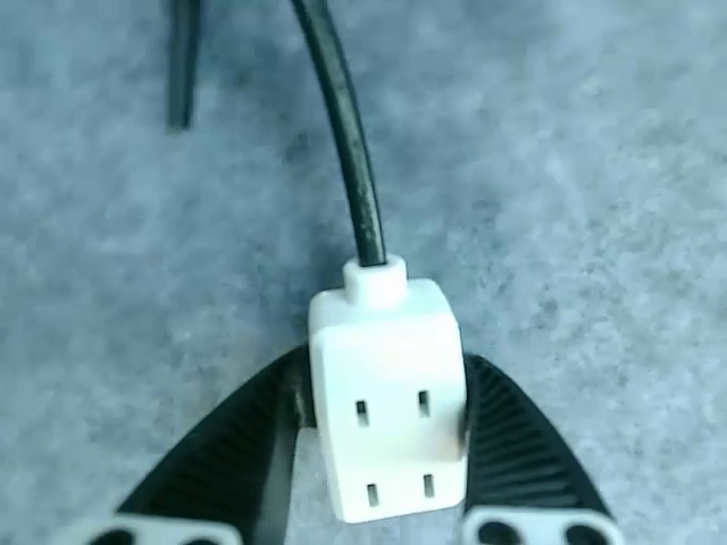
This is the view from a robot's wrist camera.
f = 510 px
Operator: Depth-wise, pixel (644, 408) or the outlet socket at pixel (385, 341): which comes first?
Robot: the outlet socket at pixel (385, 341)
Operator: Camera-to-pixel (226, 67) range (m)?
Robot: 0.107m
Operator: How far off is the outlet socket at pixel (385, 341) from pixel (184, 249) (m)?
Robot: 0.054m
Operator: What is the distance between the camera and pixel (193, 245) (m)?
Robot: 0.119m
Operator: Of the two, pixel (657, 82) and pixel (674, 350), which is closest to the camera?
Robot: pixel (657, 82)
